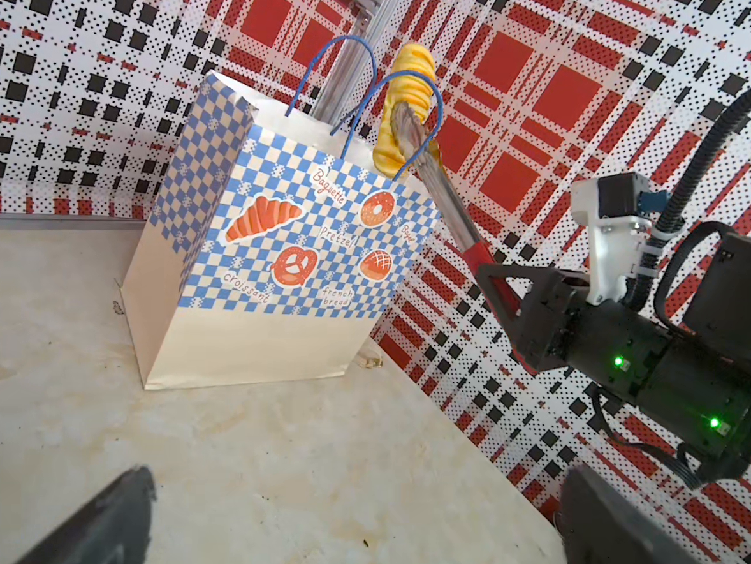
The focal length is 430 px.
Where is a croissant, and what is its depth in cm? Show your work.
Location: (268, 214)
Endpoints: (226, 232), (287, 202)
Span in the image = √((287 − 226)² + (232 − 202)²) = 68 px
True span ≈ 6.1 cm
Depth = focal length × true span ÷ span in the image = 430 × 6.1 ÷ 68 = 38.6 cm
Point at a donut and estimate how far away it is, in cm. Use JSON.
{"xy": [379, 203], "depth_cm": 47.0}
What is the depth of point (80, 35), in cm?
50.5
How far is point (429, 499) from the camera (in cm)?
52.0
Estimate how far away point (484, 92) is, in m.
0.708
